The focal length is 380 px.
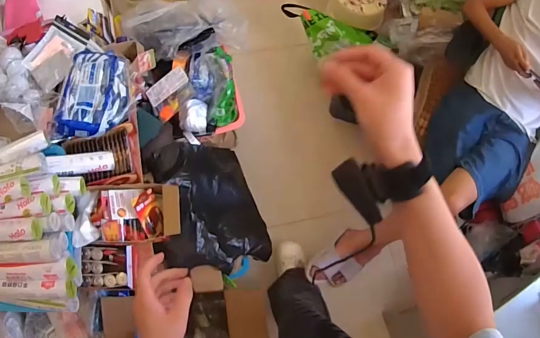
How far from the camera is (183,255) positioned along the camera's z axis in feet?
3.54

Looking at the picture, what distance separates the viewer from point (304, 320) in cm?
81.1

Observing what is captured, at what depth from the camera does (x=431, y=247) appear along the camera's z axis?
337mm

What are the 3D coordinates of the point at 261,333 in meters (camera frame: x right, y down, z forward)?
(-0.021, 0.504, 1.069)

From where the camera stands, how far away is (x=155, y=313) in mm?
402

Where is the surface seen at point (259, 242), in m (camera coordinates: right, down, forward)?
(-0.034, 0.241, 1.217)

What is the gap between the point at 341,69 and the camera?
359 mm

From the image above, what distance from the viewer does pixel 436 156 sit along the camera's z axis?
3.602 feet

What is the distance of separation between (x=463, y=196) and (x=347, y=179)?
2.428 ft

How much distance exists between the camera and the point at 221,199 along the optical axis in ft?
3.87

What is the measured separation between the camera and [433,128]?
1147 millimetres

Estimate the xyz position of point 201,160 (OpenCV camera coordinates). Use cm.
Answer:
(-21.1, -2.6, 115.8)

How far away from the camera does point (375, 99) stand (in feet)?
1.11
